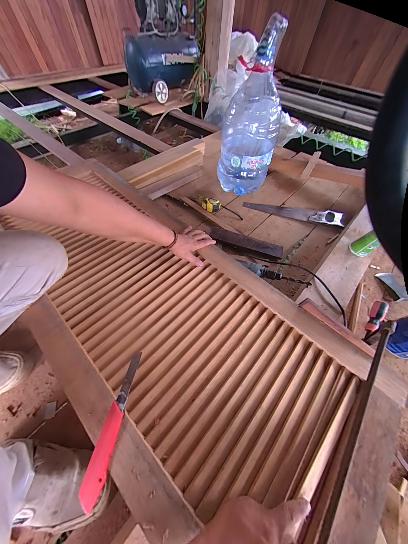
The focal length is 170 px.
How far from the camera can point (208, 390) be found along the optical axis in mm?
365

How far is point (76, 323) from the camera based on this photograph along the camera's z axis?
42.9cm

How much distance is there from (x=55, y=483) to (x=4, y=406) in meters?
0.242

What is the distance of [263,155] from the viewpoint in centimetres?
73.2

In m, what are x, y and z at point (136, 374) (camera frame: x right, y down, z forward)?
(-0.143, 0.219, 0.373)

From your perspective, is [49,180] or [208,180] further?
[208,180]

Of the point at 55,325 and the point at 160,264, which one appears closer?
the point at 55,325

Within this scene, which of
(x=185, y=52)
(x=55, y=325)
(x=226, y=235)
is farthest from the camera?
(x=185, y=52)

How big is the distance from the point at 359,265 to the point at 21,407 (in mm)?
1072

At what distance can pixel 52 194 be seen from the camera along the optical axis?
0.240 metres

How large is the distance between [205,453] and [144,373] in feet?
0.593

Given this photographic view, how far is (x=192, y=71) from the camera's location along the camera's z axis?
1.475 metres

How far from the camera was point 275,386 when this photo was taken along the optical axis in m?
0.377

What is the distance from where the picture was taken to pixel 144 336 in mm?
421

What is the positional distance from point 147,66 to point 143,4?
277mm

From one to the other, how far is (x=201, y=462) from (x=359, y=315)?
2.084 feet

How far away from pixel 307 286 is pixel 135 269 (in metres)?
0.532

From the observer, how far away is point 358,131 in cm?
165.3

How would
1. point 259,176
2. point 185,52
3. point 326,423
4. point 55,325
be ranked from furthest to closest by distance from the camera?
1. point 185,52
2. point 259,176
3. point 55,325
4. point 326,423

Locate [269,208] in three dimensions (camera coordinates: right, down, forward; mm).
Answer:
(326, -315, 867)

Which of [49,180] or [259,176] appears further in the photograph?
[259,176]

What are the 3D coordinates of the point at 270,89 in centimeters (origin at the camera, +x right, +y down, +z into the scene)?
(24.4, -66.8, 63.9)

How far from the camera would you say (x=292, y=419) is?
348 mm
